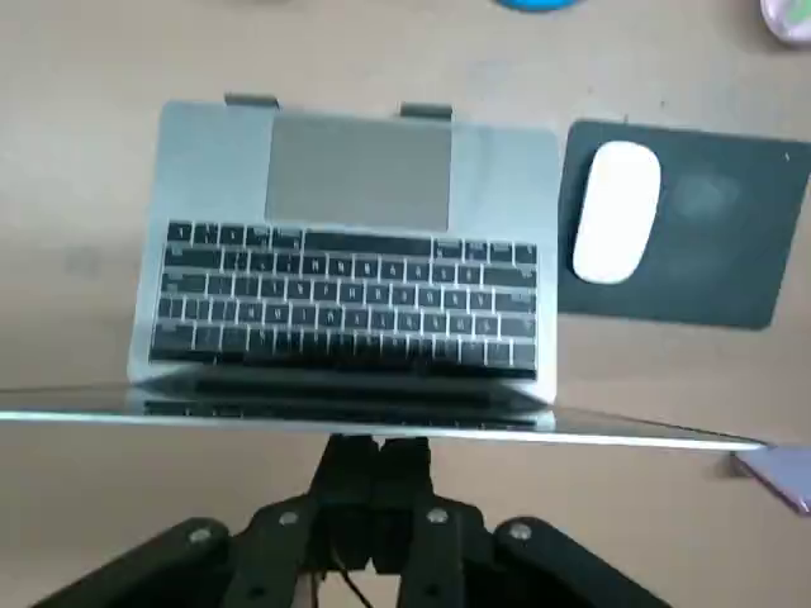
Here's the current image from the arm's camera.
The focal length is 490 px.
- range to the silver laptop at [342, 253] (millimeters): 359
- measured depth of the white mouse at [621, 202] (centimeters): 38.8
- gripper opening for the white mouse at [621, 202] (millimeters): 58
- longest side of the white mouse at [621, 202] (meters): 0.112
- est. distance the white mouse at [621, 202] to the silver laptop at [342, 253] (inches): 8.8
